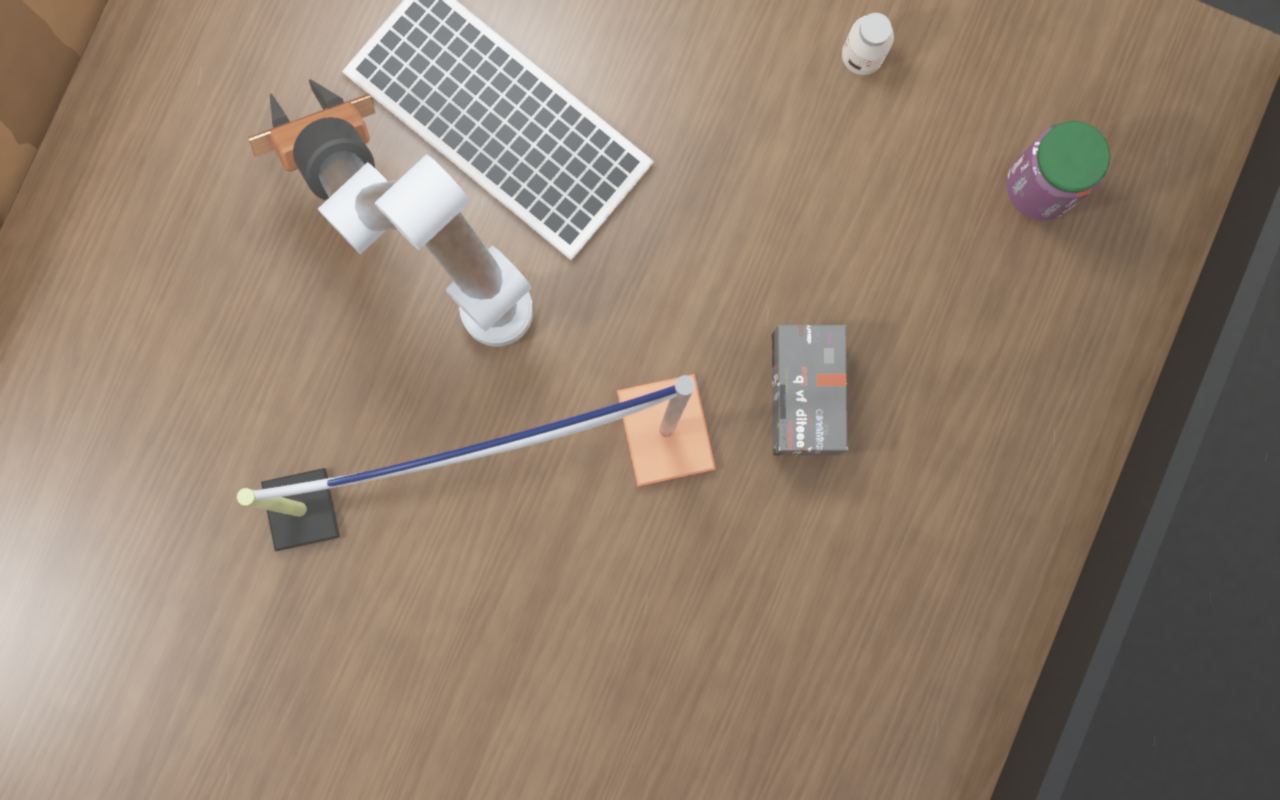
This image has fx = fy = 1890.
The bottle near (x=868, y=44) has a depth from the camera of 1.9 m.
The range from the camera to the jar near (x=1058, y=170) is 1.8 m.
From where the picture was taken, the keyboard near (x=499, y=119) is about 1.9 m away.
The estimated depth of the box near (x=809, y=390) from the camera is 1.8 m.
